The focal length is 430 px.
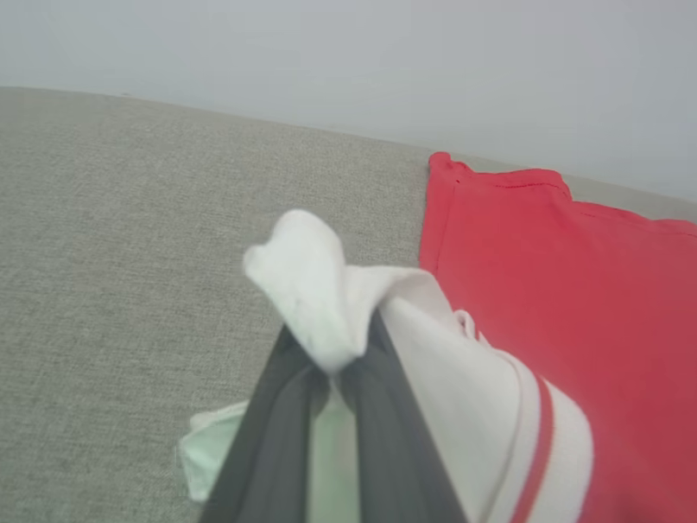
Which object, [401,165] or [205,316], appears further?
[401,165]

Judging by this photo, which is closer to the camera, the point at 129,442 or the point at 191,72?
the point at 129,442

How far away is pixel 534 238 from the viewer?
11.60 inches

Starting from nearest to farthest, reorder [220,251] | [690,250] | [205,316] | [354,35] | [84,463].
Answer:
[84,463]
[205,316]
[220,251]
[690,250]
[354,35]

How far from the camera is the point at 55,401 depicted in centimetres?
16.2

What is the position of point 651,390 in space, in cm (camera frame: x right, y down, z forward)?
(15.7, 6.7, 21.6)

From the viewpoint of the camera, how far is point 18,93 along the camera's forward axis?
0.371 m

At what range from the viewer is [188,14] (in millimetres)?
492

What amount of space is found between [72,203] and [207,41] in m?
0.352

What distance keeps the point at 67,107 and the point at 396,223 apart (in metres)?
0.300

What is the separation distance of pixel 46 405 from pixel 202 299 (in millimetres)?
75

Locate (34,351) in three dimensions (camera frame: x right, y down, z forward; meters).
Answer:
(-0.129, 0.037, 0.175)

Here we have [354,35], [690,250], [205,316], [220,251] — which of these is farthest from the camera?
[354,35]

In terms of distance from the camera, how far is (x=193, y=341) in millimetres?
191

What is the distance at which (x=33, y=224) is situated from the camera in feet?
0.754

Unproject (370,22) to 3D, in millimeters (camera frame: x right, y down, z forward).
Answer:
(25, -281, 491)

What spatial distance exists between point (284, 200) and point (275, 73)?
32.1 centimetres

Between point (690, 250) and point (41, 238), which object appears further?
point (690, 250)

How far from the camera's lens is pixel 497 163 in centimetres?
43.6

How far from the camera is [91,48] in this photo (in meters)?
0.520

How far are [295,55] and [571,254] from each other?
0.401 m

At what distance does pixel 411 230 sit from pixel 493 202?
0.086m

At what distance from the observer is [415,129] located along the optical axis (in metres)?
0.573
